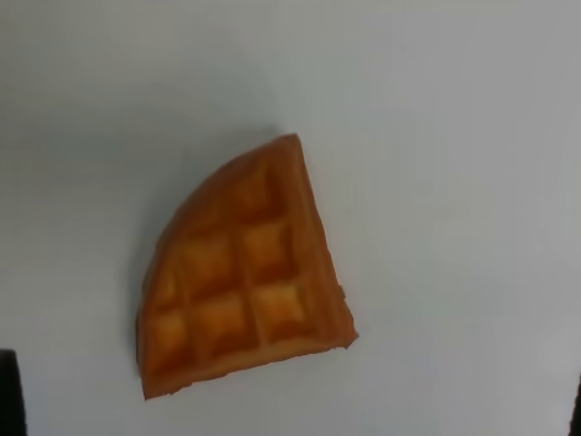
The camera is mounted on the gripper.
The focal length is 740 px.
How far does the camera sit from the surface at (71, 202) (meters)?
Around 0.301 m.
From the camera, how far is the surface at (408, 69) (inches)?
Somewhere near 11.6 in.
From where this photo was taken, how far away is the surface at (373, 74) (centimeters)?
About 29.4 cm from the camera.
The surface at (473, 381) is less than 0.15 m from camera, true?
no
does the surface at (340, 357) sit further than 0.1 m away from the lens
yes
